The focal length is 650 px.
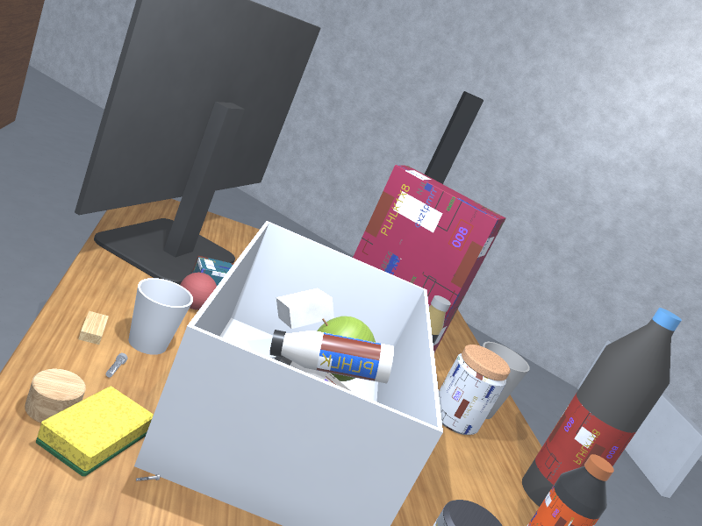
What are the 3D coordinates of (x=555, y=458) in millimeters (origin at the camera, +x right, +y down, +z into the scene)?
(277, 264, 877)

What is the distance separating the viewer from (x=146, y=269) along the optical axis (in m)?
1.02

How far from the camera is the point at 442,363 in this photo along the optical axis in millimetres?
1187

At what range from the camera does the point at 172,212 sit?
4.288 feet

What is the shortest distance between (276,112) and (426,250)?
1.347 feet

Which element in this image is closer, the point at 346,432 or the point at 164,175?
the point at 346,432

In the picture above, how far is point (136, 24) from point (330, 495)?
0.58 m

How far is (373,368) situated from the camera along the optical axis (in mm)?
735

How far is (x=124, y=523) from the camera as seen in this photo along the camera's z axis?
1.922ft

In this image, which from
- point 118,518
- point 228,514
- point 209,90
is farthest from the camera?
point 209,90

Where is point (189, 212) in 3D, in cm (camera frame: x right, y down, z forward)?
(-26.8, -8.4, 107.6)

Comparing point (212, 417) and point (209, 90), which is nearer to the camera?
point (212, 417)

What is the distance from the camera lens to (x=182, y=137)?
0.99 m

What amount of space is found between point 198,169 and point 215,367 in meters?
0.52

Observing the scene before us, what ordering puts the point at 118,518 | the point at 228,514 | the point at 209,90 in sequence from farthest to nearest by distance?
the point at 209,90 → the point at 228,514 → the point at 118,518

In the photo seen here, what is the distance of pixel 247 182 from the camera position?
1.28 metres

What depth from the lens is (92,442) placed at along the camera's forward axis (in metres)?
0.62

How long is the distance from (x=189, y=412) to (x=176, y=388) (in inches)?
1.08

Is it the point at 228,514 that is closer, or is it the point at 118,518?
the point at 118,518

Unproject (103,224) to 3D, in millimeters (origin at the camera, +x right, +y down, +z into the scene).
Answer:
(-428, -66, 1126)

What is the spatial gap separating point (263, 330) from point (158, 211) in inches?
16.52

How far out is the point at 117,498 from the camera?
0.61 m

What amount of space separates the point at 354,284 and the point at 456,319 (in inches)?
20.29
